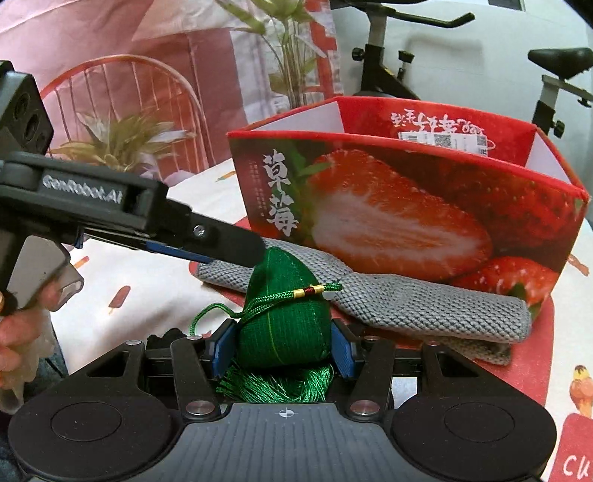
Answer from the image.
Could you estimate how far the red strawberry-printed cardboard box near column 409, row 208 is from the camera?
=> 18.2 cm from the camera.
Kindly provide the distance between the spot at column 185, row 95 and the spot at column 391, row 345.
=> I'd say 56.5 cm.
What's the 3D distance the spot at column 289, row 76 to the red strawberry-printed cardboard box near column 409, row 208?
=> Around 62.7 cm.
